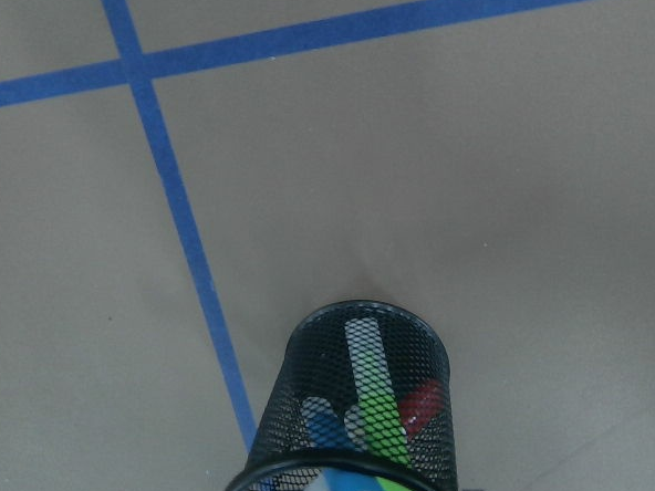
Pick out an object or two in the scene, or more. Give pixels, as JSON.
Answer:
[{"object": "mesh cup", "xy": [360, 417]}]

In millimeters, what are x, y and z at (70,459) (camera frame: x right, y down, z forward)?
(-160, 133, 321)

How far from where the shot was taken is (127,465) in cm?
31.5

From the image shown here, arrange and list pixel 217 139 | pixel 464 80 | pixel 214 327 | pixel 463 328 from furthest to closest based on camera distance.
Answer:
pixel 214 327 > pixel 463 328 > pixel 217 139 > pixel 464 80

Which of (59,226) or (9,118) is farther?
(59,226)

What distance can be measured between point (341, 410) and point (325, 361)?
2.8 centimetres

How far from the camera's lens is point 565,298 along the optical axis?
0.225 m

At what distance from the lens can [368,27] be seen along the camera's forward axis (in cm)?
18.9

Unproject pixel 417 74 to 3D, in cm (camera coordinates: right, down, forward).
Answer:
(3.4, -6.5, 19.4)

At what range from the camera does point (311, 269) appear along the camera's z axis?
23.7 centimetres

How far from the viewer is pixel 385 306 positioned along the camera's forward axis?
23.9cm

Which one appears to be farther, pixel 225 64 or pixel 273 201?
pixel 273 201

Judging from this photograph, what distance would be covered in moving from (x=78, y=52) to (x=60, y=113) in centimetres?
2.9

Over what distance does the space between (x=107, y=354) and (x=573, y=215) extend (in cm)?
24.1

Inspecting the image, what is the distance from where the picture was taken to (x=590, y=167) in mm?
199

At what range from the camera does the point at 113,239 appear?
9.67 inches

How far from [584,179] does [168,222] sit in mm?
180

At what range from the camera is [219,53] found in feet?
0.660
